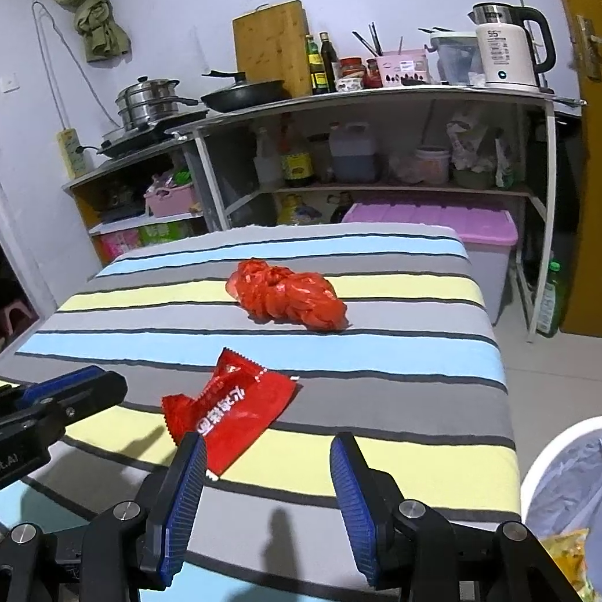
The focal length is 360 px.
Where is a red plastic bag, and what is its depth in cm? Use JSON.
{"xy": [269, 292], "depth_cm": 31.8}
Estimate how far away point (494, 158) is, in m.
0.83
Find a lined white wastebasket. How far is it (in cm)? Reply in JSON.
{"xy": [559, 459], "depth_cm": 20.4}
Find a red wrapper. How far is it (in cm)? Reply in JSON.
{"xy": [243, 396], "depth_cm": 26.9}
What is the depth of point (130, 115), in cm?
108.1
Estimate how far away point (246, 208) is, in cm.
126.3
